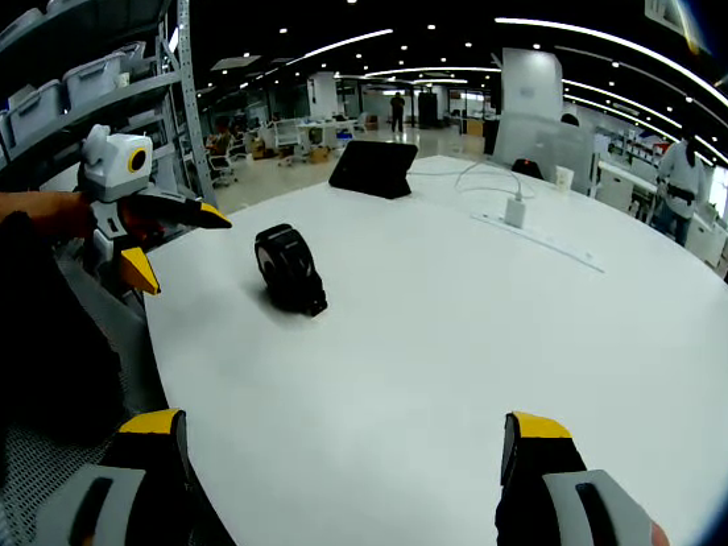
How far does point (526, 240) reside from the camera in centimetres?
44.5

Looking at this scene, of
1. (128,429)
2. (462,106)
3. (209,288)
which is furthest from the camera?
(462,106)

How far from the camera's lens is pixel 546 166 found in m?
0.912

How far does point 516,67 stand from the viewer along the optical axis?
313.8cm

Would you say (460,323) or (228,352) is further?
(460,323)

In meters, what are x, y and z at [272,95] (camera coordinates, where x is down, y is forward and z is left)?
(-3.748, 4.781, 1.857)

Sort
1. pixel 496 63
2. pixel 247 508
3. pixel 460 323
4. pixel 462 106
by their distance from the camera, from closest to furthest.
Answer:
pixel 247 508 → pixel 460 323 → pixel 496 63 → pixel 462 106

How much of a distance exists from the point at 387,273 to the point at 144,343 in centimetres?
34.9

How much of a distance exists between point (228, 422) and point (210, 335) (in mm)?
122

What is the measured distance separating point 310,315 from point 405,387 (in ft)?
0.447

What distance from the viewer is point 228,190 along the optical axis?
10.709 feet

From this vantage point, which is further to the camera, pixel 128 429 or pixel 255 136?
pixel 255 136

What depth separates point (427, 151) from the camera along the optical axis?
398.9cm

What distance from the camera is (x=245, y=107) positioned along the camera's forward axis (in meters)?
4.725

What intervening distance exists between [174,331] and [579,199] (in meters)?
1.063

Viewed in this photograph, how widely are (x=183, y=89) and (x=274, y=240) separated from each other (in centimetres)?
91.3

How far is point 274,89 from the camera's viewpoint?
473.2 cm

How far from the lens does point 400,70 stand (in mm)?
4632

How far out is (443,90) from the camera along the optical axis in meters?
4.658

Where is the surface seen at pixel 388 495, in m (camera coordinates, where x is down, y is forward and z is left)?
(0.152, 0.147, -0.020)

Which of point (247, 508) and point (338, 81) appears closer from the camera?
point (247, 508)

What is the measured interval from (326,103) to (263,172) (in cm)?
233.8

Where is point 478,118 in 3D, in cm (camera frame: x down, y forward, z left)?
(-280.8, 422.1, -211.4)
